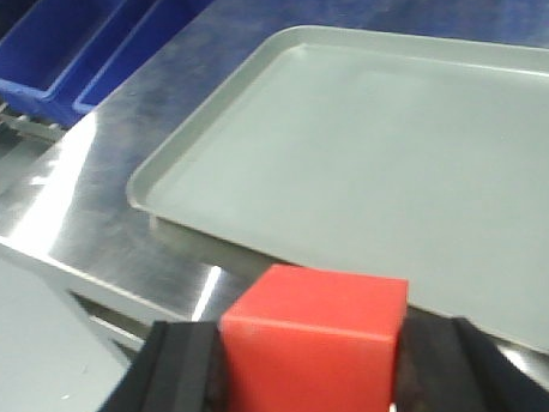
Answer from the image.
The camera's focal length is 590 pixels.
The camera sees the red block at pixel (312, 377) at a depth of 10.7 cm.
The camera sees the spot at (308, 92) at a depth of 47.2 cm.
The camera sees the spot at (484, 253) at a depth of 32.5 cm.
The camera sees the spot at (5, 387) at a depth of 129.8 cm.
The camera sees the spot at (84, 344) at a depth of 131.6 cm.
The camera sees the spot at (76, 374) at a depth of 126.9 cm.
